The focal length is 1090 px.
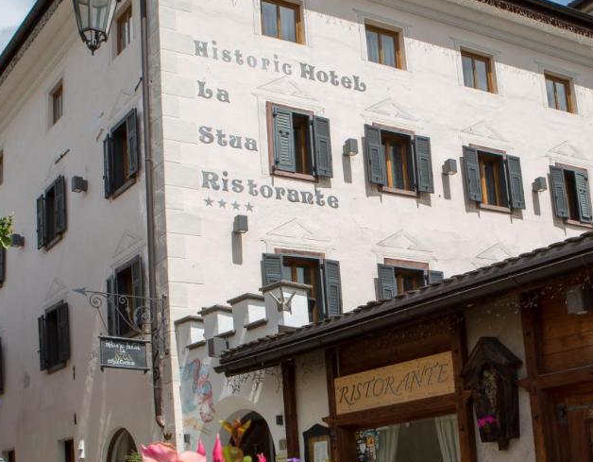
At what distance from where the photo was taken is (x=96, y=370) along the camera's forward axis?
67.9 ft

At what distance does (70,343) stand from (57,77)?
19.4 ft

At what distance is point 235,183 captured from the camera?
744 inches

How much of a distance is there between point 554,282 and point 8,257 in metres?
17.5

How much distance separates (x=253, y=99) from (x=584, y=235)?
31.1 feet

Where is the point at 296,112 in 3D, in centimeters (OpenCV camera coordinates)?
(1, -215, 1995)

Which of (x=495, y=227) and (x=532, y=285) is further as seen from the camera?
(x=495, y=227)

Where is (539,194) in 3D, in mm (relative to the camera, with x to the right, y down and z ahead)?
(5184, -785, 23103)

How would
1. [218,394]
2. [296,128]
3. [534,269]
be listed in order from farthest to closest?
[296,128], [218,394], [534,269]

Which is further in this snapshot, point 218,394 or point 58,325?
point 58,325

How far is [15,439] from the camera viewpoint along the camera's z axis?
24.3 metres

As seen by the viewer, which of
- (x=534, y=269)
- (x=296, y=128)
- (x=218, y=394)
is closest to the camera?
(x=534, y=269)

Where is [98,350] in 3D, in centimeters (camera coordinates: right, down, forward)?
(-366, 222, 2023)

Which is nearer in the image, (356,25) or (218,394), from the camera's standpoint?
(218,394)

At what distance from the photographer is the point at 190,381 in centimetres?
1751

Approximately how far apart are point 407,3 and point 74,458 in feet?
37.1

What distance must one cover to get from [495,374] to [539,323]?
78cm

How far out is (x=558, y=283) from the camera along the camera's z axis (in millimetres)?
11749

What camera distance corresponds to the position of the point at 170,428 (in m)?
17.4

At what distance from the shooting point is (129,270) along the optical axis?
19.5m

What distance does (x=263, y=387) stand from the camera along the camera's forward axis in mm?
16426

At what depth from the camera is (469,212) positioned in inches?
854

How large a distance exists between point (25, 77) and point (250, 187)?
8.80 m
